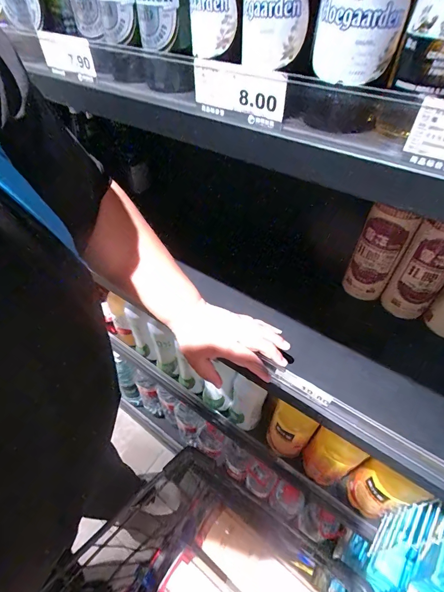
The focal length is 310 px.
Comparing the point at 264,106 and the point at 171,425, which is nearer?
the point at 264,106

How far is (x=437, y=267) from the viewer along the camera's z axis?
50.6 cm

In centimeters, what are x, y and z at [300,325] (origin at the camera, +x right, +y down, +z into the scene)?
(14.7, 5.5, 59.2)

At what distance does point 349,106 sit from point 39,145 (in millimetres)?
355

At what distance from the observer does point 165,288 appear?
1.528ft

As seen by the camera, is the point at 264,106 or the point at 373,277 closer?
the point at 264,106

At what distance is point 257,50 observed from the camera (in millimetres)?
244

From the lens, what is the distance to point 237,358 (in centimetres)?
44.3

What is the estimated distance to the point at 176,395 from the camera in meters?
0.90

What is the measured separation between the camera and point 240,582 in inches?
20.55

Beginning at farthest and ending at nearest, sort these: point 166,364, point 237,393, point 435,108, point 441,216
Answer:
point 166,364 > point 237,393 > point 441,216 > point 435,108

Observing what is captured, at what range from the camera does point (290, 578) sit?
1.669 feet

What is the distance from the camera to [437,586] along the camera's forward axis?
18.16 inches

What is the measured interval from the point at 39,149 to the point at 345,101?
0.35 meters

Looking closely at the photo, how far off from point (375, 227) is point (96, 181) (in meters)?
0.44

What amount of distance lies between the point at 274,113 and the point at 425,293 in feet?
1.48

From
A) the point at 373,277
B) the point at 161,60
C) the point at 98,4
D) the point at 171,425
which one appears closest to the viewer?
the point at 161,60

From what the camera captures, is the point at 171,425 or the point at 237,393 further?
the point at 171,425

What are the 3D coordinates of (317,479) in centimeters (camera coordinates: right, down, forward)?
(21.4, 41.3, 70.5)

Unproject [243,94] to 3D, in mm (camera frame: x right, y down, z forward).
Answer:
(18, -169, 263)

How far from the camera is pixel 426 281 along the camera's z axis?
0.53 meters

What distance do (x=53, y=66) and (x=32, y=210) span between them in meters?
0.24

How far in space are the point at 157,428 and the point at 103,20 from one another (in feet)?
3.97
